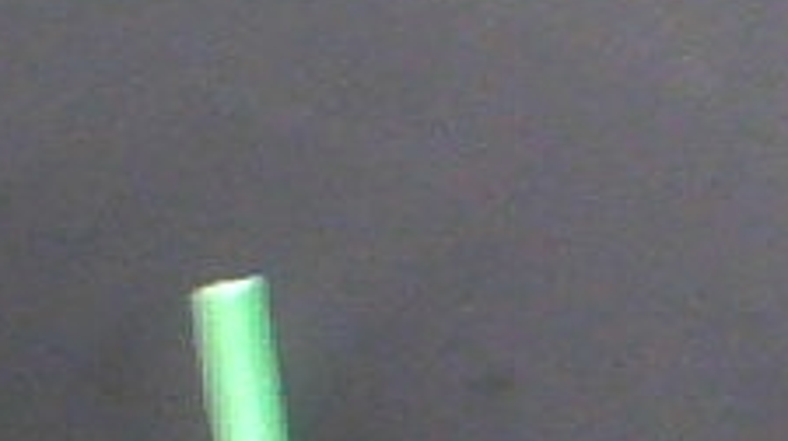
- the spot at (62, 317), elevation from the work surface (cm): 0.0
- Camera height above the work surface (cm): 27.1
